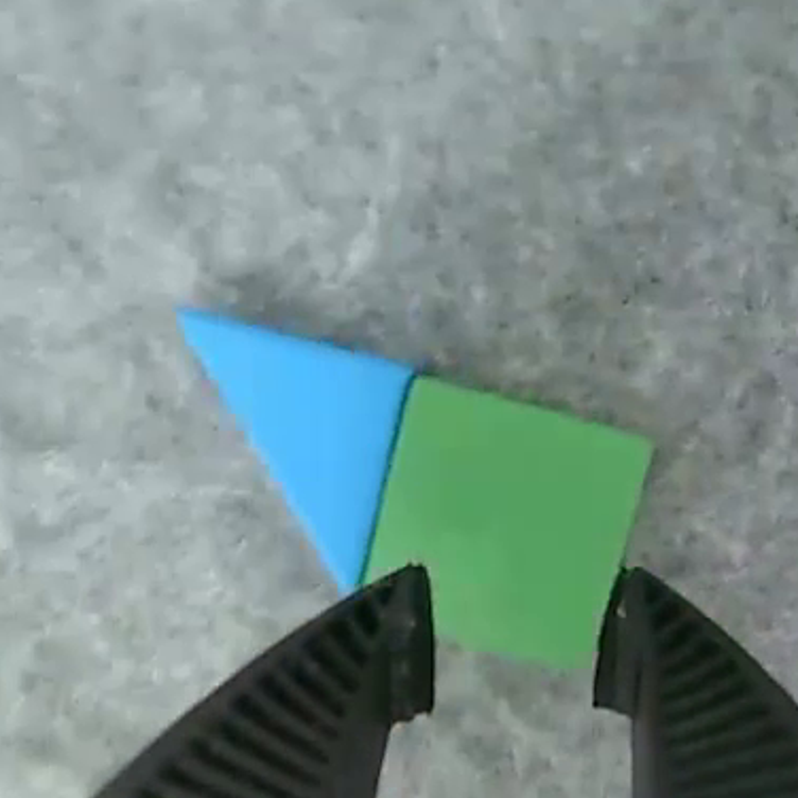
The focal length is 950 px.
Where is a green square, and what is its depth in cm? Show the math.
Pixel: (512, 495)
Edges: (468, 646), (535, 407)
Size in the image = √((535 − 468)² + (646 − 407)²) = 248 px
Physical size ≈ 3.6 cm
Distance = focal length × physical size / size in the image = 950 × 3.6 / 248 = 13.8 cm
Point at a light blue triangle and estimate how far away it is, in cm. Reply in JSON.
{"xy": [317, 406], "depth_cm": 13.6}
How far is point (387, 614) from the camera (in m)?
0.112
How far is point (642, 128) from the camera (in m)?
0.139
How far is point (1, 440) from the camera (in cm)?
14.6
